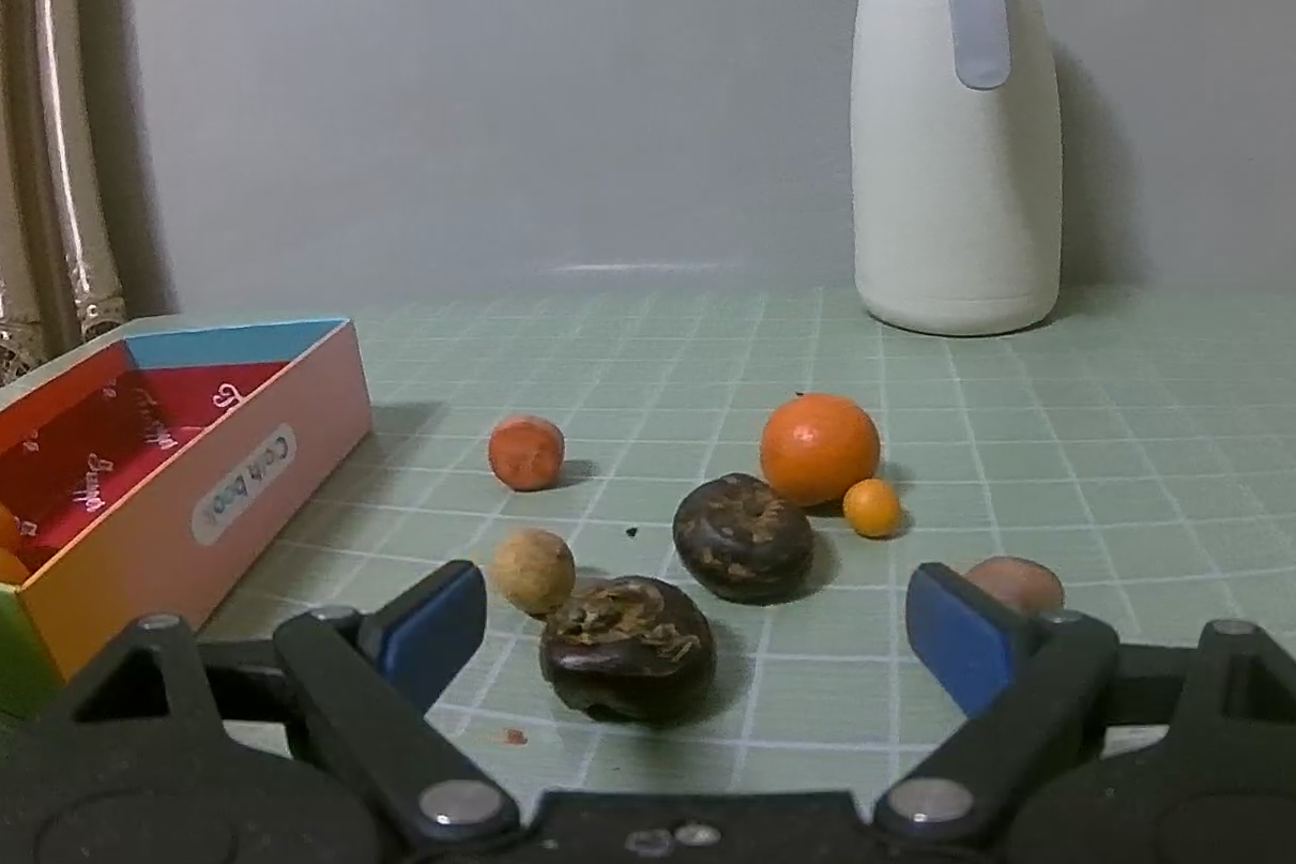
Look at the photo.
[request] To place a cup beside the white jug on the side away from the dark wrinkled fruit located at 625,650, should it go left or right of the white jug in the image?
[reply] Right
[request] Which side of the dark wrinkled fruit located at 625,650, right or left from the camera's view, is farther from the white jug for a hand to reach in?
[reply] Left
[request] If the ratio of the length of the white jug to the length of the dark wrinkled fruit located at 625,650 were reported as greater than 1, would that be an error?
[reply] No
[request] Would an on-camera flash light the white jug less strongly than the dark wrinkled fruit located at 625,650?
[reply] Yes
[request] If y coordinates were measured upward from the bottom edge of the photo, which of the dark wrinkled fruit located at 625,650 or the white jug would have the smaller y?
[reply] The dark wrinkled fruit
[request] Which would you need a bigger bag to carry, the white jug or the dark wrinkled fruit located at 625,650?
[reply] The white jug
